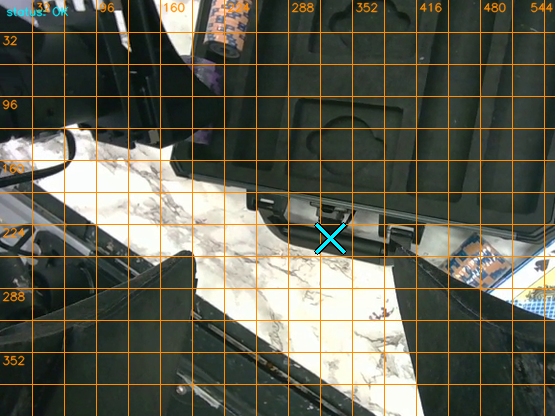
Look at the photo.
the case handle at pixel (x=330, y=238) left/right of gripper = Right.
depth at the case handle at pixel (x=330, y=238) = 14 in.
